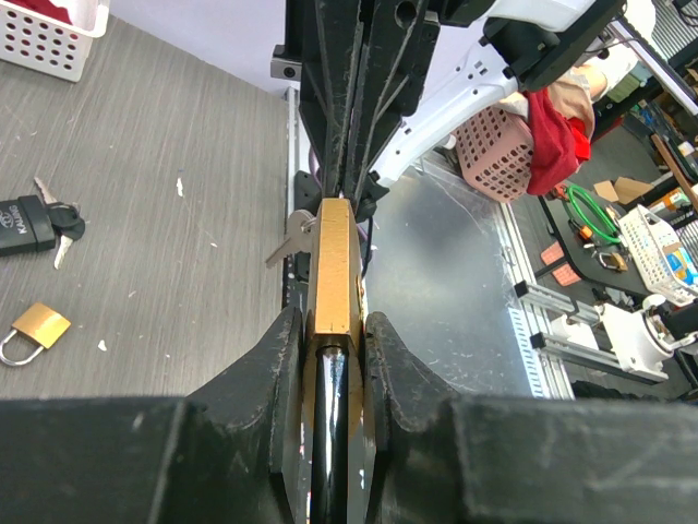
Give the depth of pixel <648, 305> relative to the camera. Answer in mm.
I'd estimate 1001 millimeters.

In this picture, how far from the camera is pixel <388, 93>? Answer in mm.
210 millimeters, roughly.

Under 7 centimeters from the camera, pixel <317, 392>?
no

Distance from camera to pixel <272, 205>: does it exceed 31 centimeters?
yes

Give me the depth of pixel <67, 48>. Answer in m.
Close to 0.540 meters.

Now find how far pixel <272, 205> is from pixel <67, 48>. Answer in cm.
Estimated: 31.1 centimeters.

